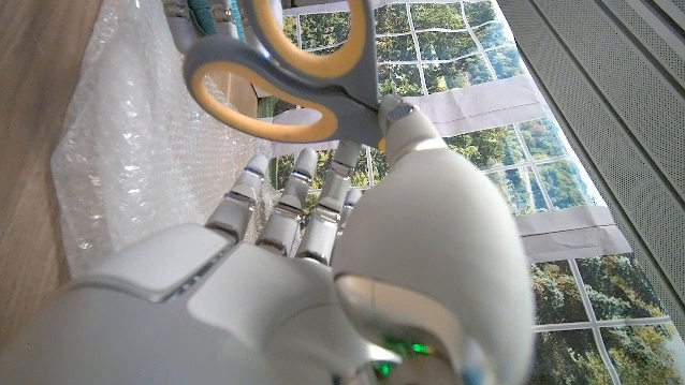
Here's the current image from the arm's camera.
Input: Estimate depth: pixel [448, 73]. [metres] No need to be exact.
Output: 0.74 metres
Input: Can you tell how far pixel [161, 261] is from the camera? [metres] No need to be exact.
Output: 0.06 metres
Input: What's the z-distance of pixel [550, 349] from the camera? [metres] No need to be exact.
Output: 0.45 metres
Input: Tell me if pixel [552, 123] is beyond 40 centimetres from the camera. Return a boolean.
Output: true
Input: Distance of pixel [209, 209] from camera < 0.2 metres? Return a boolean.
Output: false
